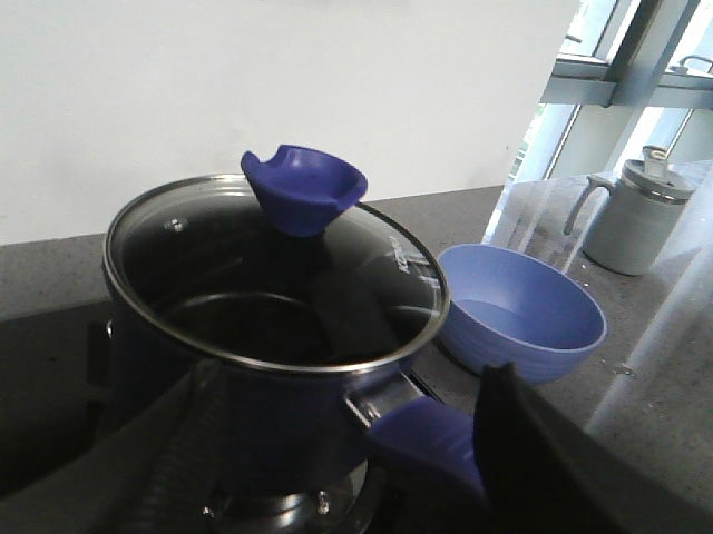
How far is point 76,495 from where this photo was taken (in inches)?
2.56

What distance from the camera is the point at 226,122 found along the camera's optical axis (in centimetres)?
51.6

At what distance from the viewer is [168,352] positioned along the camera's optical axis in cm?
21.5

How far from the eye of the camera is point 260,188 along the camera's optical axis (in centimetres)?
23.6

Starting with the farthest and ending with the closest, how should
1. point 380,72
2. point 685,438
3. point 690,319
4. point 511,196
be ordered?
point 511,196
point 690,319
point 380,72
point 685,438

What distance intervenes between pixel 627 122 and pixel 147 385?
1702mm

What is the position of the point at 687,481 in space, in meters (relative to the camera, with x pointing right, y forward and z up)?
(0.253, 0.424, -0.181)

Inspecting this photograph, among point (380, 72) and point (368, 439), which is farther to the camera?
point (380, 72)

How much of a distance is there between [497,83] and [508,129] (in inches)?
3.71

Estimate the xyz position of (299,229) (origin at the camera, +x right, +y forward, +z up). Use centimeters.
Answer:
(-2.7, 25.1, 0.7)

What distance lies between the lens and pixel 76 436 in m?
0.326

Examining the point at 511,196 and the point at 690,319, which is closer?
the point at 690,319

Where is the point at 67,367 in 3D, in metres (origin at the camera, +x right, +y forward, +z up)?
(-0.191, 0.366, -0.081)

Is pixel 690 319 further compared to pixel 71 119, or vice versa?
pixel 690 319

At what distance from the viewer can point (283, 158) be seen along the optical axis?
0.274 meters

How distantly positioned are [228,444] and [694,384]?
493 millimetres

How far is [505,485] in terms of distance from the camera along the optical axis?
3.68 inches

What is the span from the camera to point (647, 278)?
712mm

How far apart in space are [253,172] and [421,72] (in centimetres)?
44.3

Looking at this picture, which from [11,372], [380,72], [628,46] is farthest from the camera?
[628,46]

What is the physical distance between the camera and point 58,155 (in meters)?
0.444

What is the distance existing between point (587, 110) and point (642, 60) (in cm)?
20.1

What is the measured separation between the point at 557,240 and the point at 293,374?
2.006 ft
